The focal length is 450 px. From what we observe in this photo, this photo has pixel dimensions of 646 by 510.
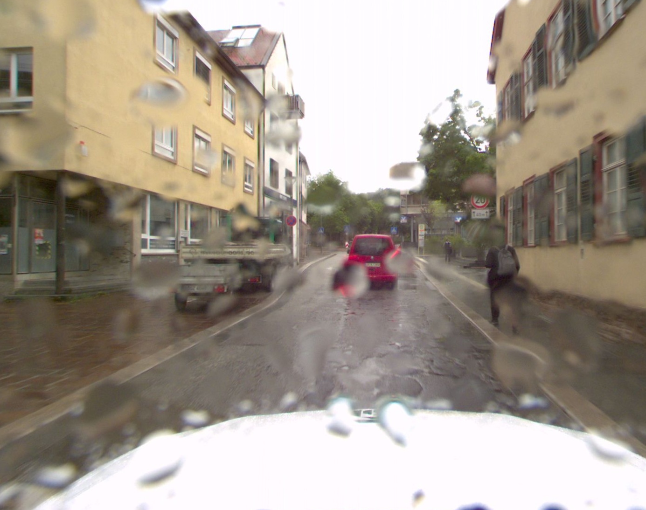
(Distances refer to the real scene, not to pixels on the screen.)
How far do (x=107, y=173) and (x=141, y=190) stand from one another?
1909mm

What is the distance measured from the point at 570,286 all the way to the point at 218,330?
6.87 m

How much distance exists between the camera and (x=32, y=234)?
44.2ft

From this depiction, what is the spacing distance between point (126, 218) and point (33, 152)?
11.6ft

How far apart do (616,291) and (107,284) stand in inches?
518

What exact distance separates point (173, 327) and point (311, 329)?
3.22 metres

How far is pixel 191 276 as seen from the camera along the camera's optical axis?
9.61 metres

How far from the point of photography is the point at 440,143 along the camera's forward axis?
21537 mm

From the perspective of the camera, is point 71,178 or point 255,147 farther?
point 255,147

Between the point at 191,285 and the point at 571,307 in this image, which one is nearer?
the point at 571,307

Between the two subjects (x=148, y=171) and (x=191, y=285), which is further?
(x=148, y=171)

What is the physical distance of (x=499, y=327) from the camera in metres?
8.01

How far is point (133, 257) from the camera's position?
50.9 feet

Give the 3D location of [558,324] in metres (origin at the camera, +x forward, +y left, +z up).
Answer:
(7.70, -4.20, -1.21)

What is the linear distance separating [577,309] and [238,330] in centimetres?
590

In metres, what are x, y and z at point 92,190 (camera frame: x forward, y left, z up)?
(15.67, 7.49, 2.11)

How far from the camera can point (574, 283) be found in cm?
771

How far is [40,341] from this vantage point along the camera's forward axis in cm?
454

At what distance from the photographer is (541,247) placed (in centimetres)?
950

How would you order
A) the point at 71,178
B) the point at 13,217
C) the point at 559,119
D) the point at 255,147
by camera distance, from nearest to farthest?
the point at 559,119 → the point at 71,178 → the point at 13,217 → the point at 255,147

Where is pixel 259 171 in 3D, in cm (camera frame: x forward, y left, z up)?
(2804, 378, 508)

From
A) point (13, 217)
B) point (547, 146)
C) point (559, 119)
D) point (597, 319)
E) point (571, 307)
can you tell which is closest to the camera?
point (597, 319)

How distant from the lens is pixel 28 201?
1328cm
